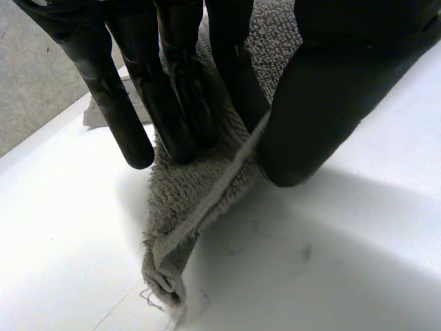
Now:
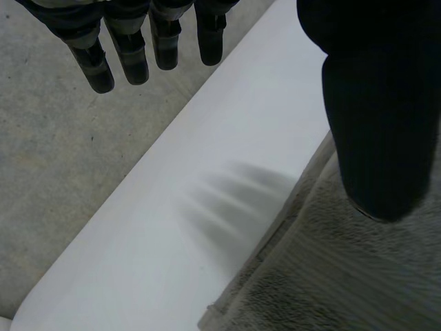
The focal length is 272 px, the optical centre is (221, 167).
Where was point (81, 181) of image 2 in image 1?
[29, 91]
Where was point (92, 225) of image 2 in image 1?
[33, 137]
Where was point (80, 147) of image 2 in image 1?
[33, 55]
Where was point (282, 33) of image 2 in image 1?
out of view
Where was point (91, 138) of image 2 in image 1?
[47, 50]
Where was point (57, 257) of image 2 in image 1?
out of view
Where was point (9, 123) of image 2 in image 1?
out of view
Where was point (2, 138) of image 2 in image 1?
out of view
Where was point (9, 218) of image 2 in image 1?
out of view
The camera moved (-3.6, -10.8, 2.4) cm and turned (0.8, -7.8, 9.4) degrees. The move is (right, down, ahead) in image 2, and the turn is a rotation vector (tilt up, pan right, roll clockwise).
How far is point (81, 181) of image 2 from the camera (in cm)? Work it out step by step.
Match in image 1: (29, 91)
Lens distortion: small
With the camera's turn undone = (29, 91) rotated by (-0.8, 7.8, -9.4) degrees = (72, 128)
Shift in y = 128 − 181 = -53 px
Pixels from centre = 128 − 167 = -39 px
Depth = (focal length × move down − pixels from centre × move ahead) / shift = (272 × (-10.8) − (-39) × 2.4) / (-53) = (-2937.6 − (-93.6)) / (-53) = -2844 / (-53) = 53.7 cm
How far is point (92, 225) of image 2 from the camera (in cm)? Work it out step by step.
Match in image 1: (33, 137)
Lens distortion: small
With the camera's turn undone = (33, 137) rotated by (-0.8, 7.8, -9.4) degrees = (81, 169)
Shift in y = 169 − 225 = -56 px
Pixels from centre = 169 − 167 = 2 px
Depth = (focal length × move down − pixels from centre × move ahead) / shift = (272 × (-10.8) − 2 × 2.4) / (-56) = (-2937.6 − 4.8) / (-56) = -2942.4 / (-56) = 52.5 cm
